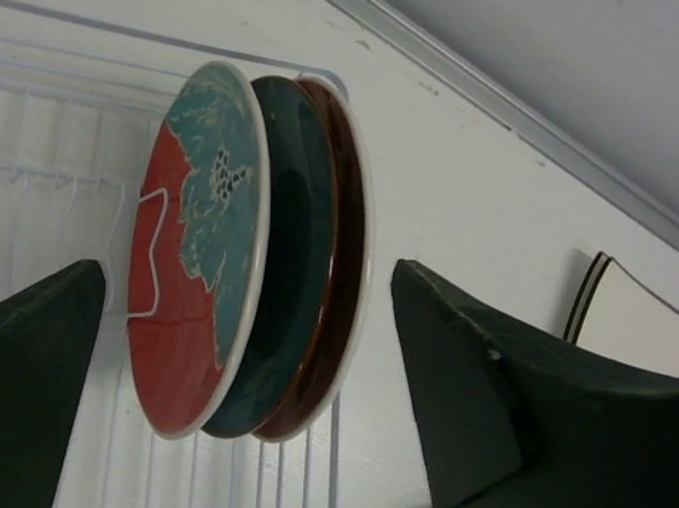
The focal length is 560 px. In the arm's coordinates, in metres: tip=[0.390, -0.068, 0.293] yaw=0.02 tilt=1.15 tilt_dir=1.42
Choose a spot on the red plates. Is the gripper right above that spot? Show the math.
Red plates: pixel (180, 318)
Going straight down, the gripper lands at: (133, 315)
Error right in the picture ≈ 0.015 m
Error up in the picture ≈ -0.005 m
Picture right, in the arm's axes = (cos(yaw), sin(yaw)) = (cos(0.02), sin(0.02)) = (1.000, 0.020)
Picture up, in the arm's axes = (-sin(yaw), cos(yaw)) = (-0.020, 1.000)
Move = error right × picture right + error up × picture up = 0.015 × (1.000, 0.020) + (-0.005) × (-0.020, 1.000) = (0.015, -0.005) m
New position = tip + move = (0.390, -0.068) + (0.015, -0.005) = (0.405, -0.073) m
Distance to move = √(0.015² + (-0.005)²) = 0.016 m
Lined up (within 0.02 m)? 0.016 < 0.02, so yes
